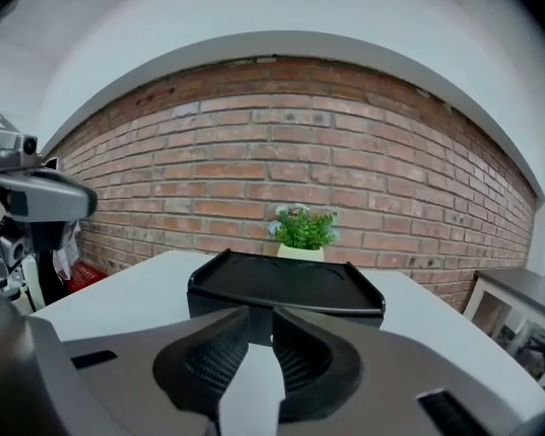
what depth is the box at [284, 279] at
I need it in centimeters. 21.7 centimeters
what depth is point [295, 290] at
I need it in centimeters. 19.0 centimeters
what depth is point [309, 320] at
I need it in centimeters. 7.6 centimeters
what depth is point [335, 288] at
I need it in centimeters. 20.1 centimeters
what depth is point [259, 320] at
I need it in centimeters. 15.6 centimeters
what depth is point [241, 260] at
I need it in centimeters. 27.0 centimeters
